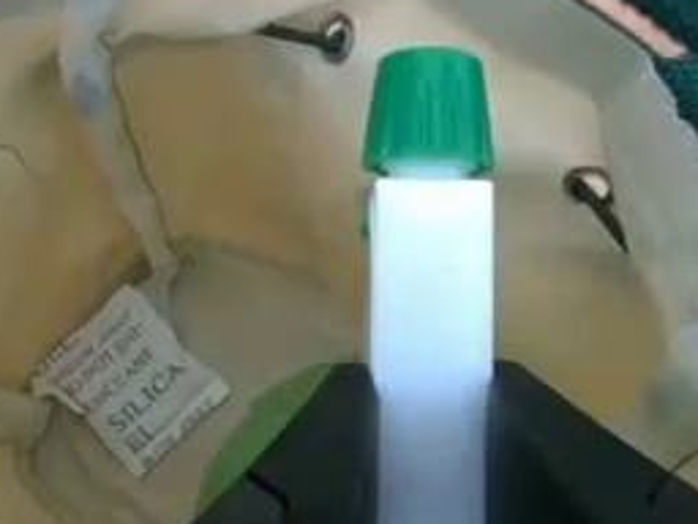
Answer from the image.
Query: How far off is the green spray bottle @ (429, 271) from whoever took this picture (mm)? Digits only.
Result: 99
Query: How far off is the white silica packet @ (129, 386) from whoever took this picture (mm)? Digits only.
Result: 231
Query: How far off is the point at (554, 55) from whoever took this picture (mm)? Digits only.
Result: 141
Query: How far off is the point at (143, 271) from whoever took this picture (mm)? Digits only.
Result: 234
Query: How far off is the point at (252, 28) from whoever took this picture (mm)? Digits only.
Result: 156
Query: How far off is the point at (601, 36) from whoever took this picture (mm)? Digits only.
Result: 137
